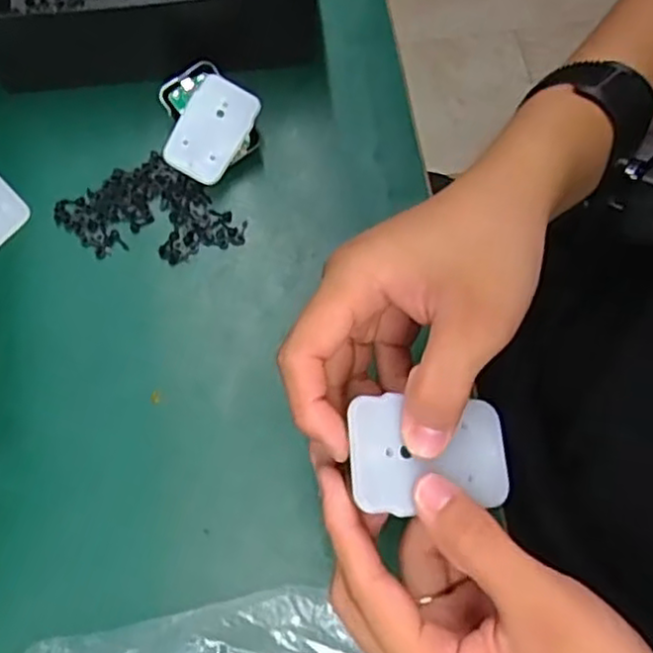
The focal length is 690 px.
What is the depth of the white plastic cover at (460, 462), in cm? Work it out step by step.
Edge pixels: (349, 457), (506, 458)
Real size ≈ 6.2 cm
Size in pixels = √((506 − 349)² + (458 − 457)²) = 157 px
Distance = focal length × real size ÷ size in pixels = 690 × 6.2 ÷ 157 = 27.2 cm
